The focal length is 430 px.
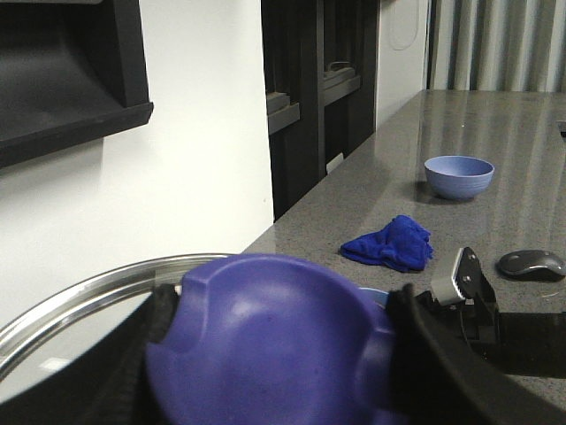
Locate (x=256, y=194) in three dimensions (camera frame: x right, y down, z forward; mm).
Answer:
(-53, -1, 847)

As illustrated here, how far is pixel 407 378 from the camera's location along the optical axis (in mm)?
95

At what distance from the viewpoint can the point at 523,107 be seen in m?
1.915

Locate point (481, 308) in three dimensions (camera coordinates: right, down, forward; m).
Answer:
(0.177, 0.101, 0.392)

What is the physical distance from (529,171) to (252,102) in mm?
800

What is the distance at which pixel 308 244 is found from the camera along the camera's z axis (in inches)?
32.76

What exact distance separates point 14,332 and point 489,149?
142.6 cm

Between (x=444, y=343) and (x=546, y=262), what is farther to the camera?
(x=546, y=262)

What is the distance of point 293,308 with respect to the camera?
0.114m

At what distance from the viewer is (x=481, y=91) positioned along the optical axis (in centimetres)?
232.1

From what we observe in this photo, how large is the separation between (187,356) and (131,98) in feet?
1.260

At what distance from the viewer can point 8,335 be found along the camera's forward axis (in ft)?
0.493

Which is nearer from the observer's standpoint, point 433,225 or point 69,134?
point 69,134

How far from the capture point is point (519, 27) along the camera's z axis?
2.173 metres

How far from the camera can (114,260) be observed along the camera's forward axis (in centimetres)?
52.8

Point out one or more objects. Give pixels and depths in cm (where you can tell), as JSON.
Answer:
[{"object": "blue bowl", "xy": [458, 174], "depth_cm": 103.3}, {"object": "blue cloth", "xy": [389, 244], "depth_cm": 77.2}, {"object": "grey counter", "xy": [495, 114]}, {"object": "mouse", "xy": [531, 264], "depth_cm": 68.9}]

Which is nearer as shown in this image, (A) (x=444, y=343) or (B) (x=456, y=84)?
(A) (x=444, y=343)

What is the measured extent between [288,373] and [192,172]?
0.570 m
